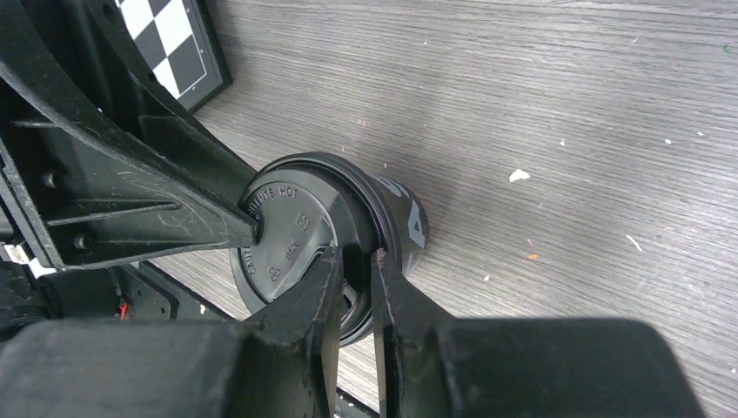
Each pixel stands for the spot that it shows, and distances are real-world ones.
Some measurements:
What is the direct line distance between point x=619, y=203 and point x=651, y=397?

19.2 cm

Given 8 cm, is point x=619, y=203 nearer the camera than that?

no

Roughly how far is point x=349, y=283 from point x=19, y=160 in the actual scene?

12.5 cm

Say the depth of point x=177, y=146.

18.5 cm

